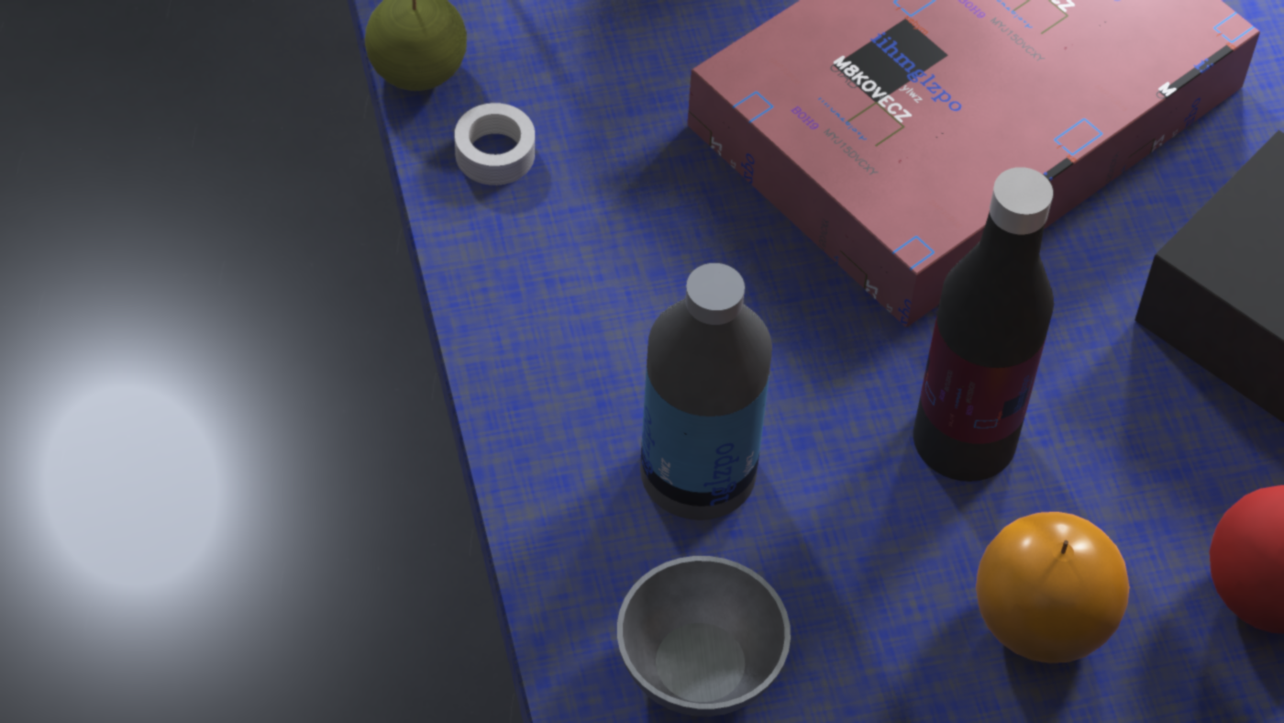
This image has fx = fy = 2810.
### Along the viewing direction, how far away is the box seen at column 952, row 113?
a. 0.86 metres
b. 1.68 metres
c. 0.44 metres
b.

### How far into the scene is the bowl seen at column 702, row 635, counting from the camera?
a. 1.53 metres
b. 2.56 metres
a.

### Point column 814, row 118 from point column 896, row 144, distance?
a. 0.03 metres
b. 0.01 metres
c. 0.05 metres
c.

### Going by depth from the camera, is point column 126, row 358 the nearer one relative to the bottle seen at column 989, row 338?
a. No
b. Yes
a.

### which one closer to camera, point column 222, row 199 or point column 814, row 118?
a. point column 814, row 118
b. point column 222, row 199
a.

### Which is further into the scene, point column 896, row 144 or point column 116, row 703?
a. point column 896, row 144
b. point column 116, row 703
b.

